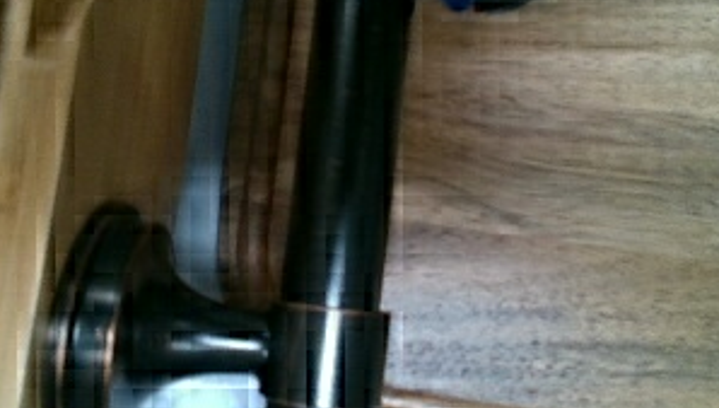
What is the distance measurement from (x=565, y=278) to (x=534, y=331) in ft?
0.06

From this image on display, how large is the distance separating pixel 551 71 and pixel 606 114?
2.1 centimetres

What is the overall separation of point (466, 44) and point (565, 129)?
0.04m

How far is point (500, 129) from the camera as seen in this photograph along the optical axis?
223 millimetres

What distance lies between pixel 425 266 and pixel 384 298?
0.050 feet

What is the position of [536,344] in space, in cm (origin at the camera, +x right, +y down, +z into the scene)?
(5.1, 4.0, 21.8)

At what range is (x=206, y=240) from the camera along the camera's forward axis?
22.2 centimetres

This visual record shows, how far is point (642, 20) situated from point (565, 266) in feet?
0.25

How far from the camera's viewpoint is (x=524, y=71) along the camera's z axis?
8.85 inches

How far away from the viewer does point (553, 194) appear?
0.727 feet

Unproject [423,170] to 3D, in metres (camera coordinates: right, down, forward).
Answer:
(0.019, -0.010, 0.222)

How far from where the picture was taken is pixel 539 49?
0.739 ft

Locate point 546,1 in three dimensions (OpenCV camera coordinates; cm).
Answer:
(5.6, -6.1, 22.7)

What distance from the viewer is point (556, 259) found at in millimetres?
220

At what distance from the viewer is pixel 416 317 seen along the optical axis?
0.22 meters

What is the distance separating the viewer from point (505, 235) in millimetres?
220

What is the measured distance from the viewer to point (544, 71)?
225 millimetres
